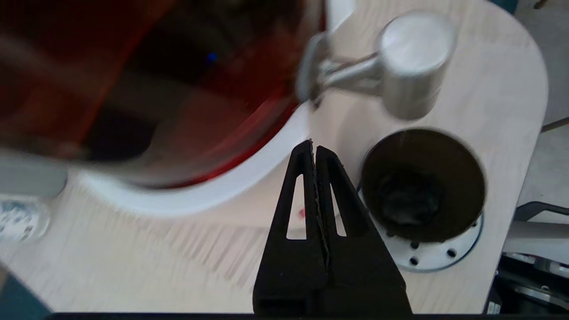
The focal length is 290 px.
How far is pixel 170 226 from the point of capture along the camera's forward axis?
1.423ft

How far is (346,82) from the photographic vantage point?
0.131 meters

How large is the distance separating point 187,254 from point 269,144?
13.15 inches

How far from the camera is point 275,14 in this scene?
113mm

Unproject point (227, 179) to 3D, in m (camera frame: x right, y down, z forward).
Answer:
(-0.028, 0.008, 0.142)

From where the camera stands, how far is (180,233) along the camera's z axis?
425 millimetres

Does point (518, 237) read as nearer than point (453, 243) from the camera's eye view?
No

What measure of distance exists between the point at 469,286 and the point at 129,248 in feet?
1.499

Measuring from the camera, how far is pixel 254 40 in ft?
0.369

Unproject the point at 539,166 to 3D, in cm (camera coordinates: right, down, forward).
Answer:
(78.7, 1.4, 89.7)

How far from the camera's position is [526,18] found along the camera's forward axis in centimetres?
100.0

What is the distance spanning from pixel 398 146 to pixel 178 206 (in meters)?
0.160

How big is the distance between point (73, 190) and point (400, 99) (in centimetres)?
59.9

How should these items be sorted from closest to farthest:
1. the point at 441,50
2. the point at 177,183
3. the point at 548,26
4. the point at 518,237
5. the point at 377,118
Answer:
the point at 441,50 < the point at 177,183 < the point at 377,118 < the point at 518,237 < the point at 548,26

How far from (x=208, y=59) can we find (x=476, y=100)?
13.57 inches

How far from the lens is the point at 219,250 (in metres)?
0.397

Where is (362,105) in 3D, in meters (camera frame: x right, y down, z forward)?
(0.100, -0.074, 0.376)

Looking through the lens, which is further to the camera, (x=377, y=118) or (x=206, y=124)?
(x=377, y=118)

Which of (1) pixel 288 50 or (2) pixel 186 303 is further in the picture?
(2) pixel 186 303

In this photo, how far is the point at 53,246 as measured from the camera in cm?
50.6

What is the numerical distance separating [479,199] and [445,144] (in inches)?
1.61

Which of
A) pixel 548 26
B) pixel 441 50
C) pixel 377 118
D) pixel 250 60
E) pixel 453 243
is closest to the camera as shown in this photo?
pixel 441 50

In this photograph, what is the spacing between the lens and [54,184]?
1.703 feet
